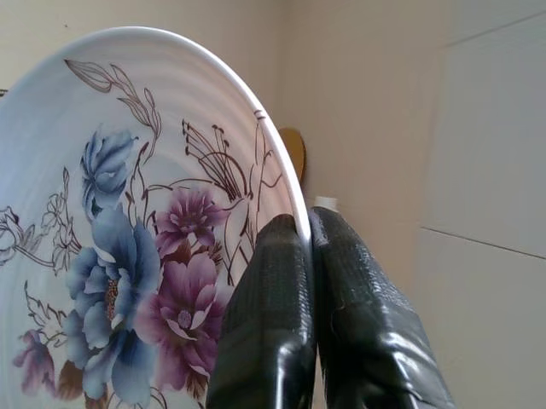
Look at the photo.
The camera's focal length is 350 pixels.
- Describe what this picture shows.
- Two shiny black gripper fingers pinch the edge of a white floral plate, with a beige wall and pale panels behind it.
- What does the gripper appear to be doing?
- It seems to be holding a plate by its rim, perhaps to move it or put it away.
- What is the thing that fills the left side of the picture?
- It is a white plate decorated with blue and purple flowers.
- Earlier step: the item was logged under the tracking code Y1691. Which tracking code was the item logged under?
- The item was logged under the code Y1691.
- What distance separates point [131, 170] from the camera, in inches?
- 5.9 in.
- Quick one: the plate near [129, 239] nearer the lens than point [29, 20]?
- Yes.
